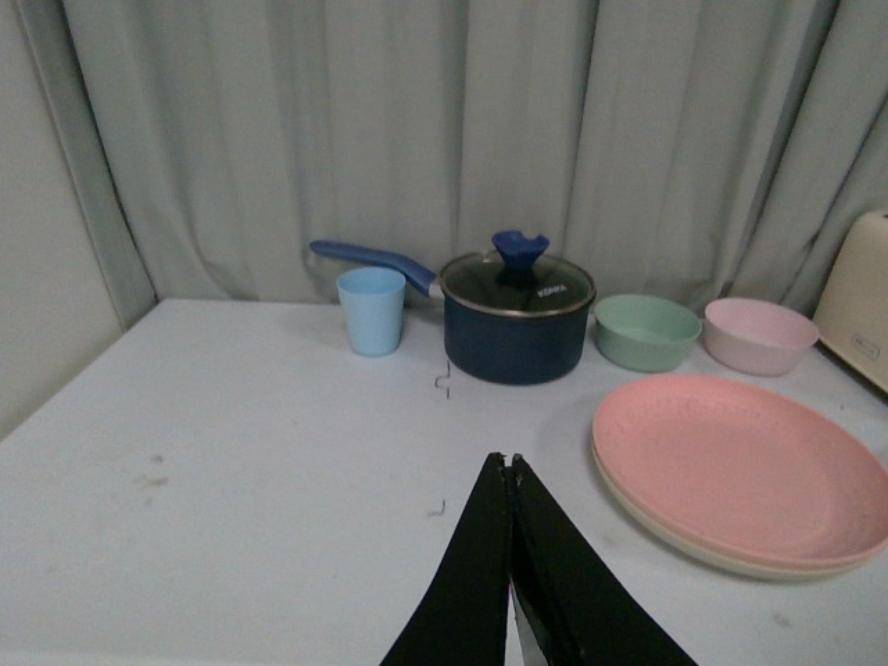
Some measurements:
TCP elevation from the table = 0.268 meters
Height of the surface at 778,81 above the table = 0.291 meters
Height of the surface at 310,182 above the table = 0.175 meters
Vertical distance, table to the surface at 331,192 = 0.163 meters
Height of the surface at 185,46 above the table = 0.315 meters
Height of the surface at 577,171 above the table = 0.195 meters
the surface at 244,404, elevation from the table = 0.000 meters
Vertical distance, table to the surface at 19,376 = 0.031 meters
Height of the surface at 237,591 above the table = 0.000 meters
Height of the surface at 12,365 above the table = 0.044 meters
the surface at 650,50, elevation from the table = 0.317 meters
